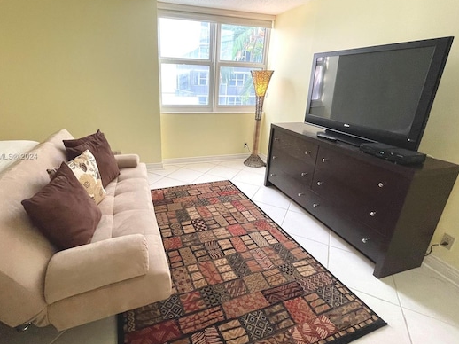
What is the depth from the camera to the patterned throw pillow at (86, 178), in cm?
161.2
